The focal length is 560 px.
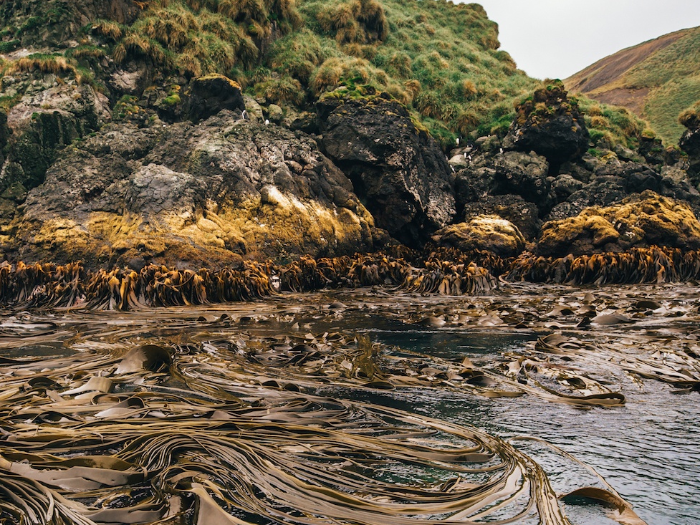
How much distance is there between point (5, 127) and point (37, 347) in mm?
10079

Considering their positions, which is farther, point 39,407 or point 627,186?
point 627,186

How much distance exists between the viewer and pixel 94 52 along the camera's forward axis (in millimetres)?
15331

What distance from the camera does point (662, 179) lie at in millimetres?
16809

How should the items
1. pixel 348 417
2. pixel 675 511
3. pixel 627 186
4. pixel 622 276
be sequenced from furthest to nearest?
pixel 627 186
pixel 622 276
pixel 348 417
pixel 675 511

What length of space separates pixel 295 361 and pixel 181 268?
227 inches

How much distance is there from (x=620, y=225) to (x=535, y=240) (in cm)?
209

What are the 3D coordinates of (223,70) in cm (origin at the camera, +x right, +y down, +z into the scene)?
(-414, -590, 1804)

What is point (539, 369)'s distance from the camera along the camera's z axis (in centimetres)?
357

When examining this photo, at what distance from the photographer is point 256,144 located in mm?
12153

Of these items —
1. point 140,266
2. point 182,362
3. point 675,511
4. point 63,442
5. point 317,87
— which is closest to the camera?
point 675,511

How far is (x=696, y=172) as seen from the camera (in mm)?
19736

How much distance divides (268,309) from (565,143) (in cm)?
1249

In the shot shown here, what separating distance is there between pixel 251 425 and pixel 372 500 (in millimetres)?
751

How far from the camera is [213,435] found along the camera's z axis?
2.06 meters

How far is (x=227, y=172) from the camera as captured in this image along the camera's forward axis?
1121cm

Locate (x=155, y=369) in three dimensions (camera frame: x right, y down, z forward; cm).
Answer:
(-116, 63, 313)

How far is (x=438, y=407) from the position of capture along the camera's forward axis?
9.27ft

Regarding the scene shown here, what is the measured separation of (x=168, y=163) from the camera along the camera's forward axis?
11595 mm

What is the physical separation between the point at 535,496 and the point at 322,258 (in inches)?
378

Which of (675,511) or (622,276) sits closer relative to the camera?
(675,511)

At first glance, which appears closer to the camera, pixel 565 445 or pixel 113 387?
pixel 565 445

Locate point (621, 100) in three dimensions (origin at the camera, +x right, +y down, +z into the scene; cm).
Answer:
(2044, -1213, 5023)
